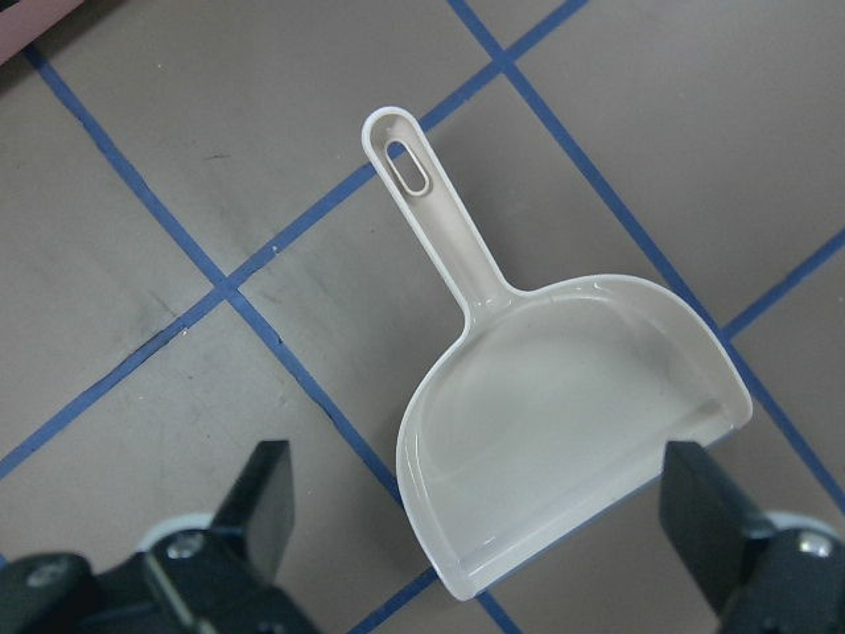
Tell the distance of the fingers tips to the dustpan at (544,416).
It measures 0.270 m.

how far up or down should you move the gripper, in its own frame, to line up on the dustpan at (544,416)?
Move the gripper 0.083 m down.

